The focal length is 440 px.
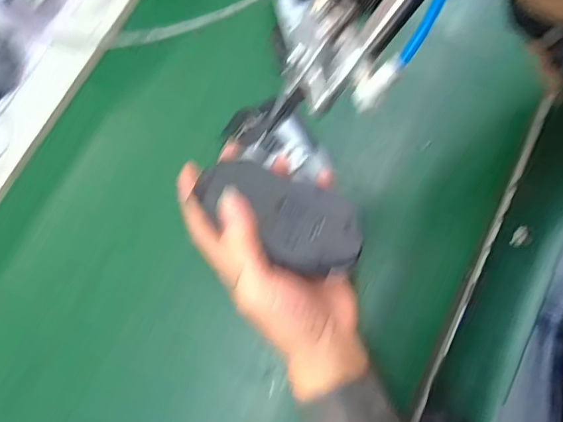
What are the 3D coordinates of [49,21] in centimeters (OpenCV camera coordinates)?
(-23.9, -19.6, 45.2)

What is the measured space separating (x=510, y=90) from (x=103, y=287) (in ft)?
1.26

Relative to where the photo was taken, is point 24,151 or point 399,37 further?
point 24,151

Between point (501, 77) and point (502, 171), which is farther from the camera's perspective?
point (502, 171)

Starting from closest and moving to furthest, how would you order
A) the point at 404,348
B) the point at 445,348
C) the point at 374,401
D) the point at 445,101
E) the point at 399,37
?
the point at 399,37 < the point at 374,401 < the point at 445,348 < the point at 445,101 < the point at 404,348

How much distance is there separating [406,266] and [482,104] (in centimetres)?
16.4

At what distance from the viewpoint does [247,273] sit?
247 mm

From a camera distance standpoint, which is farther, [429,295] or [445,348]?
[429,295]

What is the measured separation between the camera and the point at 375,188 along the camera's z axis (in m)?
0.43

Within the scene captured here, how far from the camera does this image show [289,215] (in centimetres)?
28.2

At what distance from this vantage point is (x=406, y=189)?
16.68 inches

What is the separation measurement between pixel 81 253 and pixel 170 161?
120 millimetres

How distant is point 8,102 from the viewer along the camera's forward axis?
0.44 m

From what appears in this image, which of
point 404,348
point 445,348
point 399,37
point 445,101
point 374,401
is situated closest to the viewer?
point 399,37

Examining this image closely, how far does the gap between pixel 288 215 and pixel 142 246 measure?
200mm

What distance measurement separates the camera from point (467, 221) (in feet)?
1.37

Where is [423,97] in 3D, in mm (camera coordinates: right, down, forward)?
(121, -96, 377)

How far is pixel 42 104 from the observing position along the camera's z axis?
17.47 inches

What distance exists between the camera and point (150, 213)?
430 mm

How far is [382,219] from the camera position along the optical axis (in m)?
0.43

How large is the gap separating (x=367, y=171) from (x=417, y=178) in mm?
46

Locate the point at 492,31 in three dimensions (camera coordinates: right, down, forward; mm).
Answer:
(152, -129, 320)

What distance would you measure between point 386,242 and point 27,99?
387 mm
